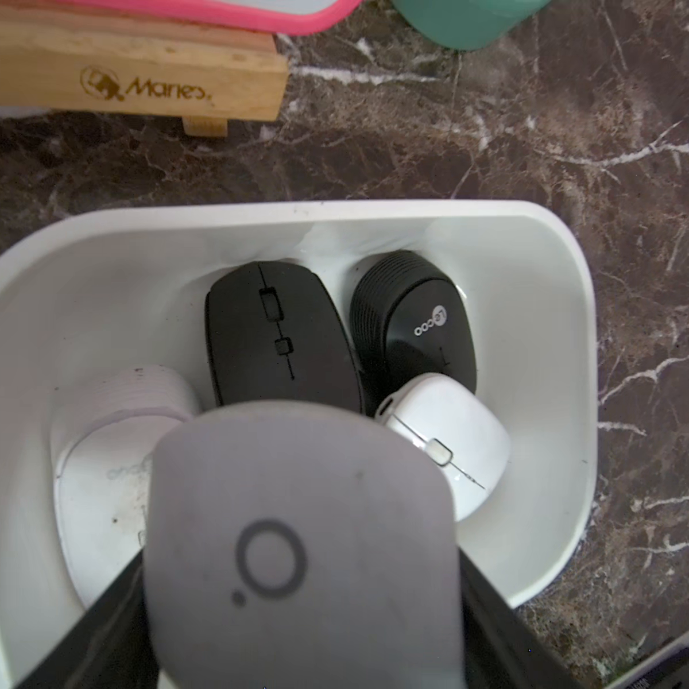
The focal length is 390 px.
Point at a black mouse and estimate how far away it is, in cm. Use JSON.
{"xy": [276, 340], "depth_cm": 14.9}
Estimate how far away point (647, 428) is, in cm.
31.4
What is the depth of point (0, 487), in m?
0.11
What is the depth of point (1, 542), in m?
0.11
